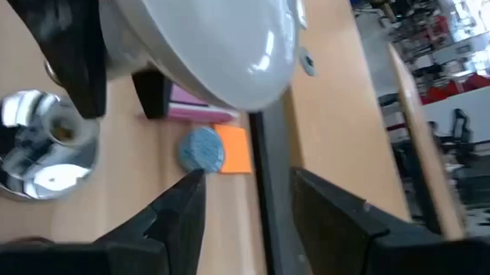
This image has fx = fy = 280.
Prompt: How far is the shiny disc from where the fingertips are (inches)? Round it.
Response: 9

